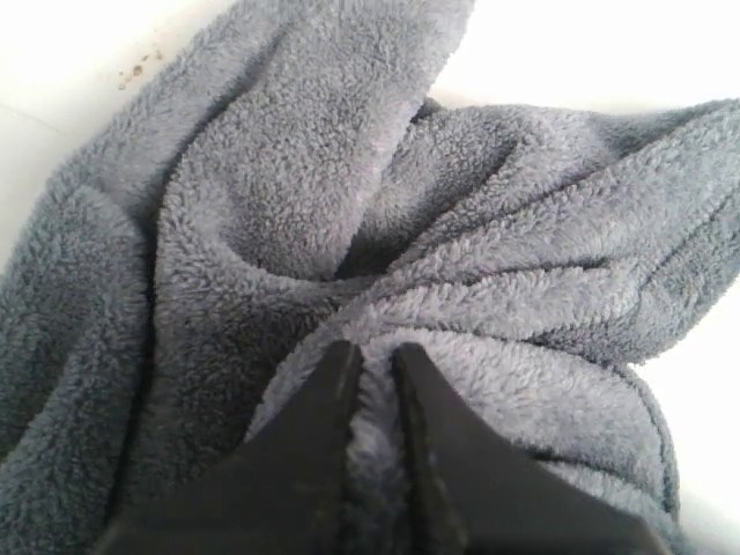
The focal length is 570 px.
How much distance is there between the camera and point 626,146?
19.6 cm

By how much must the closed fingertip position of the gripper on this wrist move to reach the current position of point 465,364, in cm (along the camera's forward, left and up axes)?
(1.5, -2.1, 0.7)

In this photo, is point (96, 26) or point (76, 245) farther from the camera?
point (96, 26)

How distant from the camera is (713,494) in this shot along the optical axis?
193mm

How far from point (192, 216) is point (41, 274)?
0.139 ft

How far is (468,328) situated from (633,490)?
0.169ft

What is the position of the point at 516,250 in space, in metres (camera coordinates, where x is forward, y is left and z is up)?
(0.167, -0.043, 0.001)

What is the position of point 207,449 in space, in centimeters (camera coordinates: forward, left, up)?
(15.2, 4.3, -5.2)

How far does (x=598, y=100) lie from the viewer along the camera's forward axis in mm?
230

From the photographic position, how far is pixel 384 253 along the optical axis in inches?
7.29

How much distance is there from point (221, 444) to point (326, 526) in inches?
3.41

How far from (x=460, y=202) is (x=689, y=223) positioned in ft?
0.248

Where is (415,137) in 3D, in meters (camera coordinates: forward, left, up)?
(0.191, -0.016, 0.039)

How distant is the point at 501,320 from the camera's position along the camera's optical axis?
0.154 metres

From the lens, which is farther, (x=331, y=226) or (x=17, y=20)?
(x=17, y=20)

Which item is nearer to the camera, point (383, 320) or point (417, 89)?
point (383, 320)

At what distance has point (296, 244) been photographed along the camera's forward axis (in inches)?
6.87

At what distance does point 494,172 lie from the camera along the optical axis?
0.183m

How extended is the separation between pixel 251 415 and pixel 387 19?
13.4 cm

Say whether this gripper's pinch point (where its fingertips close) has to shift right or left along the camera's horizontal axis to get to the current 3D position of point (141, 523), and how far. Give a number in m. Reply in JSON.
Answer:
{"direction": "left", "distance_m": 0.023}

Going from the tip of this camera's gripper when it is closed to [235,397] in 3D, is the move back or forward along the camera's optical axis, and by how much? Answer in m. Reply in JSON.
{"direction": "forward", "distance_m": 0.036}

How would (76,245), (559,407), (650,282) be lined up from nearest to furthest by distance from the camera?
(559,407), (76,245), (650,282)

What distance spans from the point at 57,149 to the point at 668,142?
201mm

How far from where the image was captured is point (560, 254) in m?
0.170

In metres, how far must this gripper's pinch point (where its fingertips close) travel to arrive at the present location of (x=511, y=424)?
0.031

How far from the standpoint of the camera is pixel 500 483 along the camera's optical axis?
0.065 m

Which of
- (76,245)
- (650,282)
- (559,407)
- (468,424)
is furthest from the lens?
(650,282)
